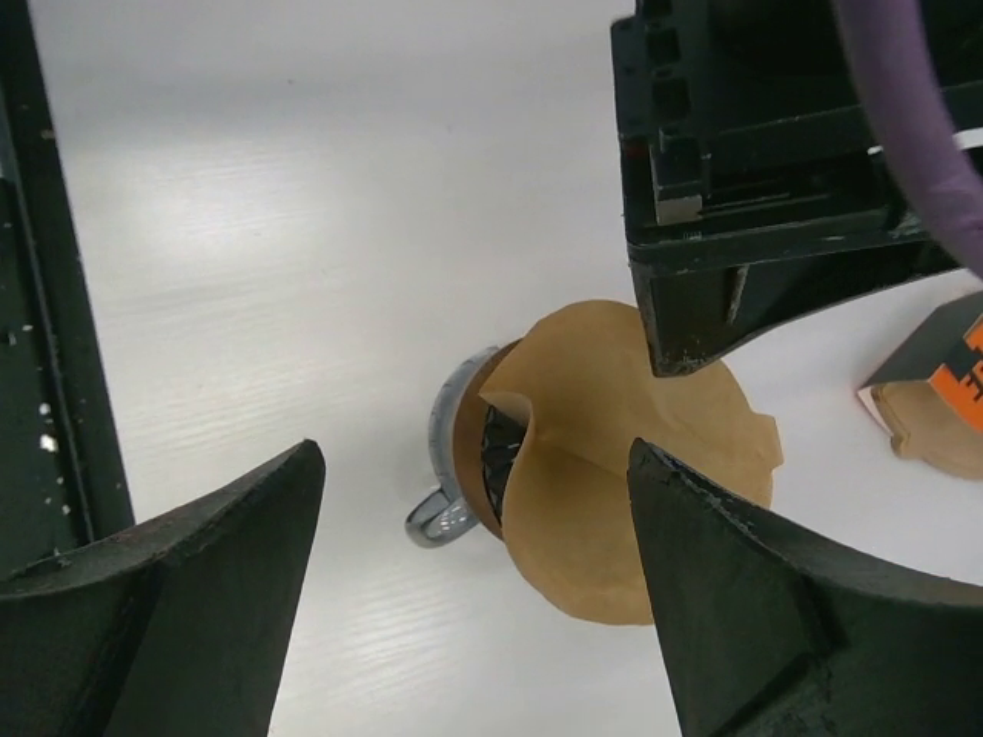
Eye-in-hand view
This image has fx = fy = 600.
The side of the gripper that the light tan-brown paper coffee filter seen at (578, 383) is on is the right.
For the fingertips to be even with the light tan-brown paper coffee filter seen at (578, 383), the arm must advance 4.0 cm.
